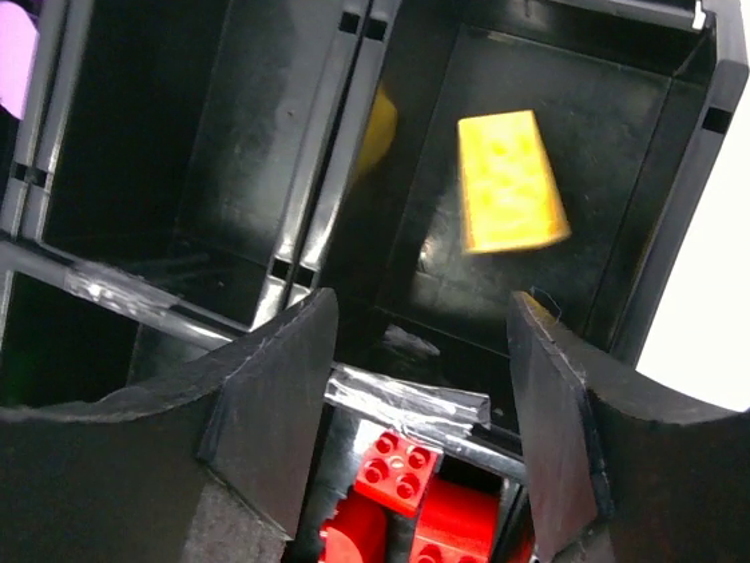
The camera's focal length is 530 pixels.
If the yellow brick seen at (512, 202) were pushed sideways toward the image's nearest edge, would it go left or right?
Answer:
right
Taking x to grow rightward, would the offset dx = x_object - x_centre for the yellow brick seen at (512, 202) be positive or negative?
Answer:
positive
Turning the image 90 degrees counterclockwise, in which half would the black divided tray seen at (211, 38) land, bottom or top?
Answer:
bottom
